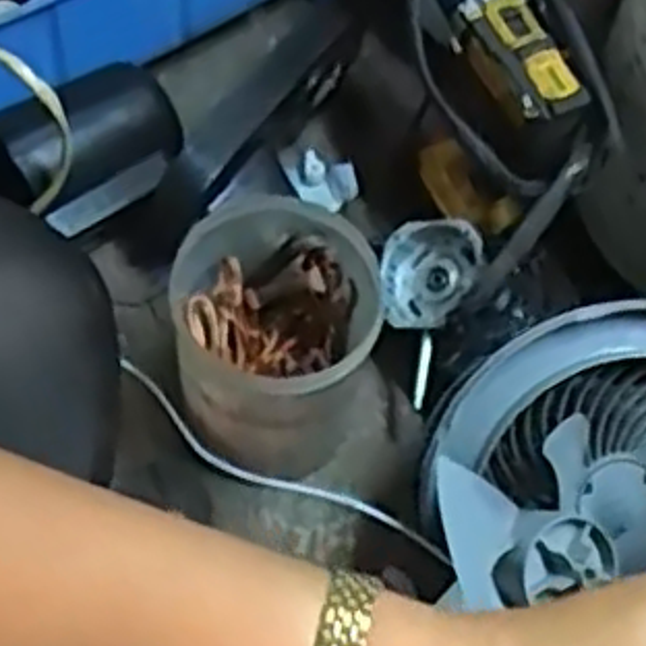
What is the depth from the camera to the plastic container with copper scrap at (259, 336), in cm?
80.0
